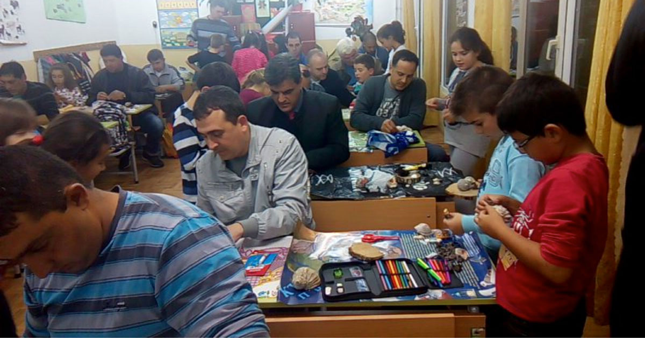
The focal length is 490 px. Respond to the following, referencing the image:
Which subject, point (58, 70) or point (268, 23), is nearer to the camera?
point (58, 70)

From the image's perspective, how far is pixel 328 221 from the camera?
7.85 feet

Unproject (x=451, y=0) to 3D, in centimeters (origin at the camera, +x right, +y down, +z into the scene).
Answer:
(157, -205, 603)

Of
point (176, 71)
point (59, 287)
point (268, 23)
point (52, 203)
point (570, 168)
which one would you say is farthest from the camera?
point (268, 23)

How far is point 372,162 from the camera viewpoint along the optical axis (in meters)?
3.09

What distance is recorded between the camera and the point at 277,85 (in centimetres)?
262

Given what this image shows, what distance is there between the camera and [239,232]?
1690 millimetres

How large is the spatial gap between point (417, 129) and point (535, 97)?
2226 millimetres

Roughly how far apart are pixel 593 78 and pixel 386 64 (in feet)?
16.0

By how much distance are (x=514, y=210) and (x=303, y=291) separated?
0.68 meters

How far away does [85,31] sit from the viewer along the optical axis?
283 inches

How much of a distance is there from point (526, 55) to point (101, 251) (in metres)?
3.38

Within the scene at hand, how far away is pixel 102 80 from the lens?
6.03 metres

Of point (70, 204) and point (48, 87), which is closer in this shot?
point (70, 204)

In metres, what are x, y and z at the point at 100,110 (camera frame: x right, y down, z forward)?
(-2.21, -0.58, 4.91)

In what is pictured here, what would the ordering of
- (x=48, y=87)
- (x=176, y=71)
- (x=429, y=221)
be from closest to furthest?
1. (x=429, y=221)
2. (x=48, y=87)
3. (x=176, y=71)

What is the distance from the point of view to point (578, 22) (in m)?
2.71

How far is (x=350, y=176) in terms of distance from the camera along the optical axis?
2688 millimetres

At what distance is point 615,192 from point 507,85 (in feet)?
2.12

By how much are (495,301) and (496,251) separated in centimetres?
35

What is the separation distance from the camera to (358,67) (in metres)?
4.82

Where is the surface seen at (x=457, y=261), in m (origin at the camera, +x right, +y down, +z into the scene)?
(0.43, 0.30, 1.58)
